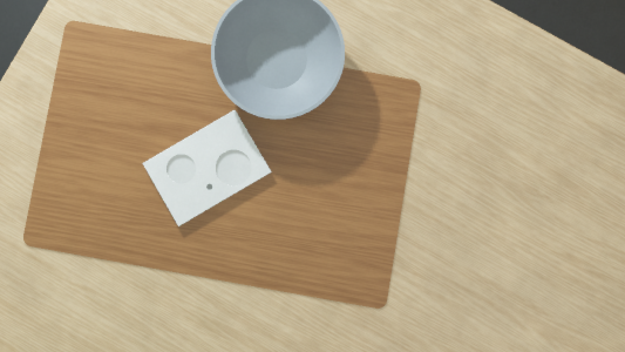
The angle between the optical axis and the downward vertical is 5°.
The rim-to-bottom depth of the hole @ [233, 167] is 4 millimetres.
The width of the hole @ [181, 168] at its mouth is 41 millimetres.
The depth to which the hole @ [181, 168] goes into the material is 4 millimetres.
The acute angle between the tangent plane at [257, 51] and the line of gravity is 90°.
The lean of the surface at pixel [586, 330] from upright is 90°.
